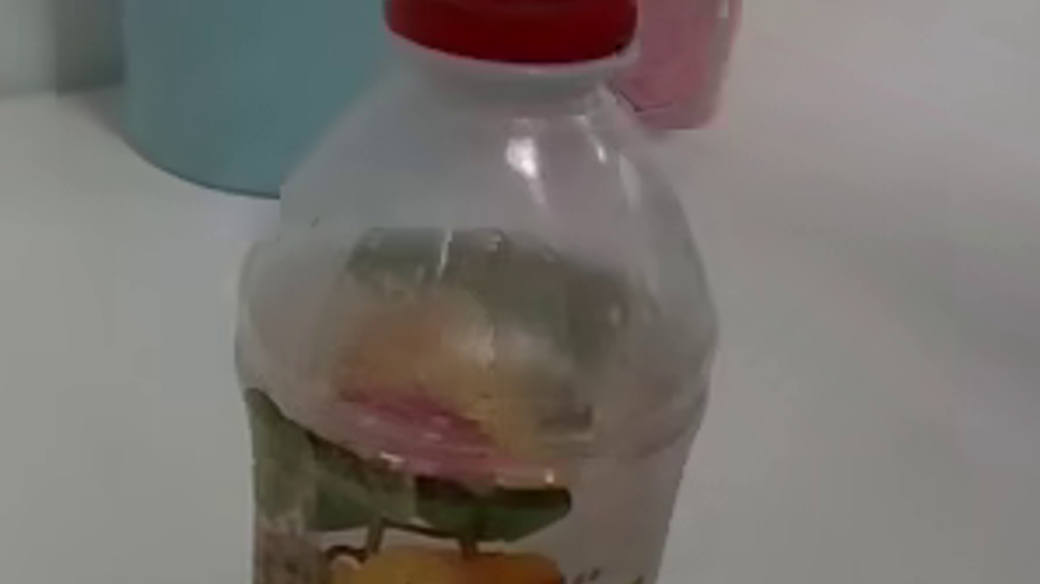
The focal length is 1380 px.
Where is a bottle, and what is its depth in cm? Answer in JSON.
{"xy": [474, 375], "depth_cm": 17.1}
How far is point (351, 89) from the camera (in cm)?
54.3
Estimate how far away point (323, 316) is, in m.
0.175
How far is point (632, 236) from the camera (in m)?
0.176
